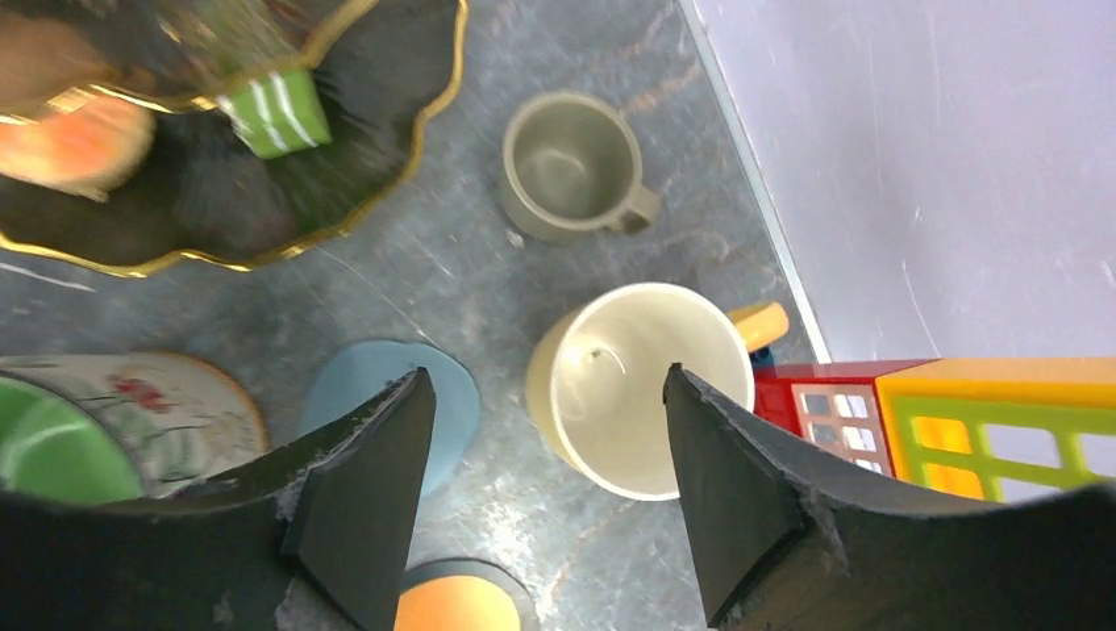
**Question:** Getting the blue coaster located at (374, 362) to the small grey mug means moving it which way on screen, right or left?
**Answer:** right

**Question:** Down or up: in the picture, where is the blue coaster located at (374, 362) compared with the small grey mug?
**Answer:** down

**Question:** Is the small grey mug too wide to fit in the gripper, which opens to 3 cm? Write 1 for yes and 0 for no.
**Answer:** 1

